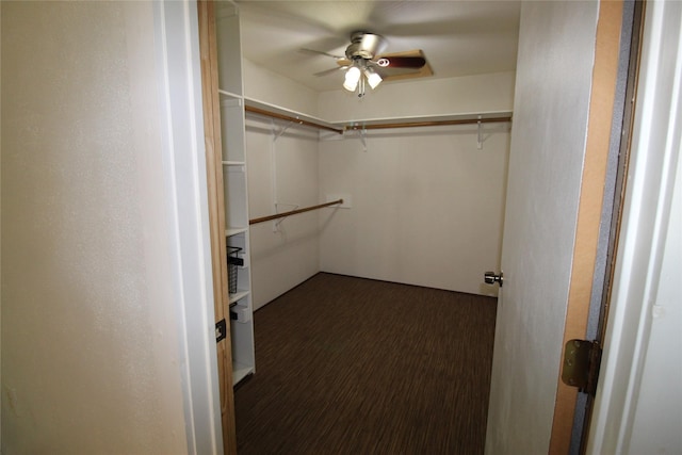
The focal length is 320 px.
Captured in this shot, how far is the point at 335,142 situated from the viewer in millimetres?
4082

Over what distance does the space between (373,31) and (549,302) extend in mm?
2160

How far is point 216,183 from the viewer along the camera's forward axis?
87cm

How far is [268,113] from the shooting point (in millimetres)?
2932

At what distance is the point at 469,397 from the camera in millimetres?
2059

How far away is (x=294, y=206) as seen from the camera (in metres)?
3.74

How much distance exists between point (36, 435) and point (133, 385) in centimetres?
89

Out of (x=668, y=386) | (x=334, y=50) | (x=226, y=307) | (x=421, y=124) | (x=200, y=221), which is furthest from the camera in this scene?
(x=421, y=124)

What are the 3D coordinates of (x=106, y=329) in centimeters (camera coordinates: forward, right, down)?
(96, -70, 31)

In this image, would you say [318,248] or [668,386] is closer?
[668,386]

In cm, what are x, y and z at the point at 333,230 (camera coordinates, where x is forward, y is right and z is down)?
(433, -11, 4)

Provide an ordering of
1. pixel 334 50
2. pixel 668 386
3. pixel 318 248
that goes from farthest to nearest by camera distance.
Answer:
pixel 318 248, pixel 334 50, pixel 668 386

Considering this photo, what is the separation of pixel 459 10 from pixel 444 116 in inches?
45.4

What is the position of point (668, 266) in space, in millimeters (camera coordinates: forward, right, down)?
(428, 437, 53)

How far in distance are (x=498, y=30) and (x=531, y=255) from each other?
2.07 metres

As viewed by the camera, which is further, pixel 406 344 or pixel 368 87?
pixel 368 87

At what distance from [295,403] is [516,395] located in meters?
1.50

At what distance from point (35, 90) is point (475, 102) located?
137 inches

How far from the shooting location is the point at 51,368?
1.17m

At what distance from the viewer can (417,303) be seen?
3500 mm

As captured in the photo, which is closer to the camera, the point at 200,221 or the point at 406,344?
the point at 200,221

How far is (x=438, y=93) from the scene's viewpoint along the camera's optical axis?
3490 millimetres

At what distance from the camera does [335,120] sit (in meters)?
4.00
